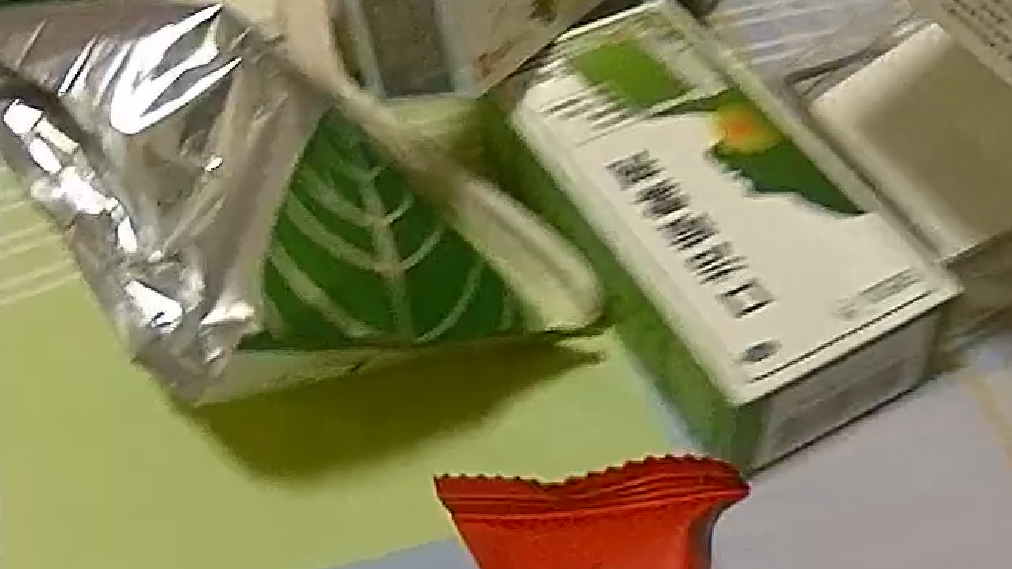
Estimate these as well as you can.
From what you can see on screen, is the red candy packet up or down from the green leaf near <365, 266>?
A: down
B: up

A

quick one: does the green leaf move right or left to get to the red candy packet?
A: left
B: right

B

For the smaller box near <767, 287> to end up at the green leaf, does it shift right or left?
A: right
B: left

B

